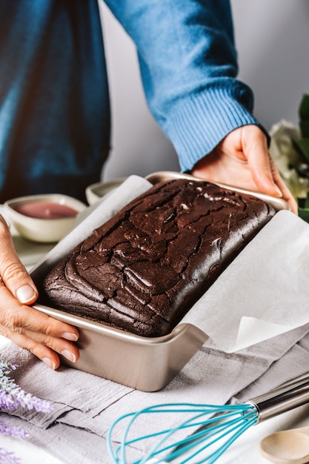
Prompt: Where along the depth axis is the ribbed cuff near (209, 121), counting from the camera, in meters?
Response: ~0.930 m

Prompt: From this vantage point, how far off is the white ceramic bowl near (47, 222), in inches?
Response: ~35.5 in

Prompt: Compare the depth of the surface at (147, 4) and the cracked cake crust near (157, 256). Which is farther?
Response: the surface at (147, 4)

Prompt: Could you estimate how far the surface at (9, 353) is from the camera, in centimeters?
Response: ~71.8 cm

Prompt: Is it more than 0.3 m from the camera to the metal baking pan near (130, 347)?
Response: yes

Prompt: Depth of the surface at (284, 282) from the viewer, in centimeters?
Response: ~73.3 cm

